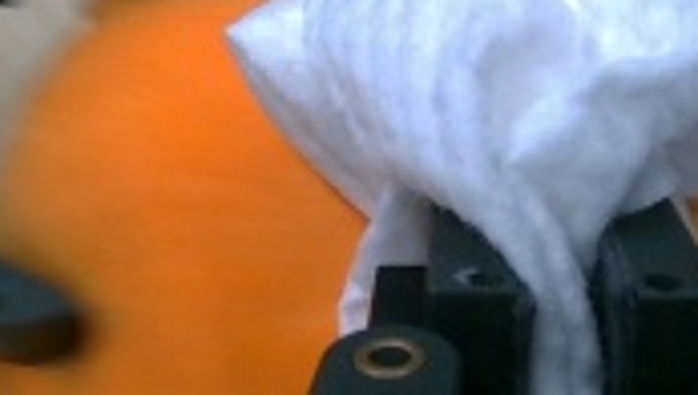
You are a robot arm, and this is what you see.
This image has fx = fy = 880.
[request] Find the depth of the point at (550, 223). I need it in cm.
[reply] Roughly 8.4 cm
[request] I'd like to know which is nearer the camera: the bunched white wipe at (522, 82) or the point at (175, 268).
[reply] The bunched white wipe at (522, 82)
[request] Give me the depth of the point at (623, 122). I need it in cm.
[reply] Roughly 8.4 cm
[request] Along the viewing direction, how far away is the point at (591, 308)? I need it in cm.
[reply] Roughly 8.3 cm
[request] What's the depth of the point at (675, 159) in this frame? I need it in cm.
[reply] Roughly 9.4 cm
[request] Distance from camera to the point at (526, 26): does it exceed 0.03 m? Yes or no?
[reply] Yes
